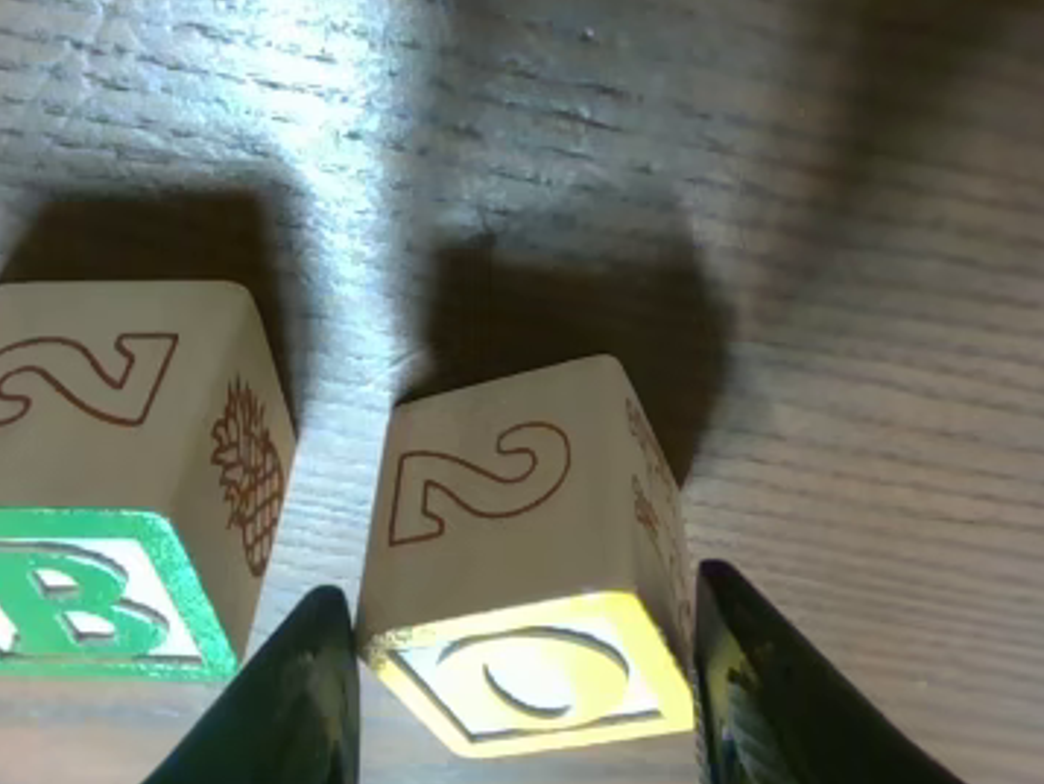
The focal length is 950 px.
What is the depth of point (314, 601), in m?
0.086
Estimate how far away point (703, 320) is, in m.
0.103
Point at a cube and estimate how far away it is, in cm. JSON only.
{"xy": [522, 609], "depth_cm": 8.4}
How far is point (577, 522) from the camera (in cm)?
8.9
